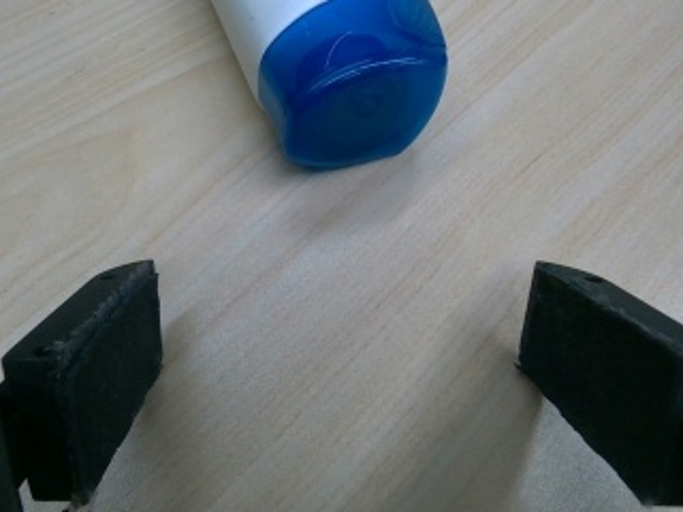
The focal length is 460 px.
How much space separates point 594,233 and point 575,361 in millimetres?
58

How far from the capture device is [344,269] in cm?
11.6

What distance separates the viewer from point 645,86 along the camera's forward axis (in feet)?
0.506

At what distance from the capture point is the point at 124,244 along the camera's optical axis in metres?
0.114

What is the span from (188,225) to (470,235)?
7.3cm

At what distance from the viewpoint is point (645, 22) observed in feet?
0.557

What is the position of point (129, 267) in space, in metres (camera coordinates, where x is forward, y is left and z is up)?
(0.083, 0.039, -0.002)

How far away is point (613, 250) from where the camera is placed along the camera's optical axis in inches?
4.91

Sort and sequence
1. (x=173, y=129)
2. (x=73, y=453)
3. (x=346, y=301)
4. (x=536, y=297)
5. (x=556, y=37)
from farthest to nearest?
1. (x=556, y=37)
2. (x=173, y=129)
3. (x=346, y=301)
4. (x=536, y=297)
5. (x=73, y=453)

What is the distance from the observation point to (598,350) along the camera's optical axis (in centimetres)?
7.6

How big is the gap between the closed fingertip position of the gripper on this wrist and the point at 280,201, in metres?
0.029

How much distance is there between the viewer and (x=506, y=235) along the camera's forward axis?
0.407ft

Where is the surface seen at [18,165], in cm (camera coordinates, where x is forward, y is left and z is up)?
(12.3, 9.2, 2.6)

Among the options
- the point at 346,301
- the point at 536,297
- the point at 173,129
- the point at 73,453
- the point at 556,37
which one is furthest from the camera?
the point at 556,37

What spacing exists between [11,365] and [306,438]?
0.196ft

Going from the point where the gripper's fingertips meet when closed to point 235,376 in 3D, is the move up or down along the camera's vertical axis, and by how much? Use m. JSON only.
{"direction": "down", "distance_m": 0.019}

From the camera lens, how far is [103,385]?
0.065 metres

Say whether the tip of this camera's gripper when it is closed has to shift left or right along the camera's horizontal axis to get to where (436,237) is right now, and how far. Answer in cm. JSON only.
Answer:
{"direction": "right", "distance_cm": 2.5}

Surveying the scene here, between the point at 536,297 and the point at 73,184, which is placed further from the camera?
the point at 73,184

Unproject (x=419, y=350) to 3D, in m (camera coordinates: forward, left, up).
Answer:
(0.108, -0.017, -0.022)

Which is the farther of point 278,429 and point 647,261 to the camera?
point 647,261

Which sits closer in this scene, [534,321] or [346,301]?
[534,321]

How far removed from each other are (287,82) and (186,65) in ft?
0.194

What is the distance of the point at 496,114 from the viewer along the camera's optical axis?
0.144 metres

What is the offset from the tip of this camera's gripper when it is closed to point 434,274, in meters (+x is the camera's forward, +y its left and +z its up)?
(0.003, -0.023, 0.003)

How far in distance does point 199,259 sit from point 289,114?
4.2 centimetres
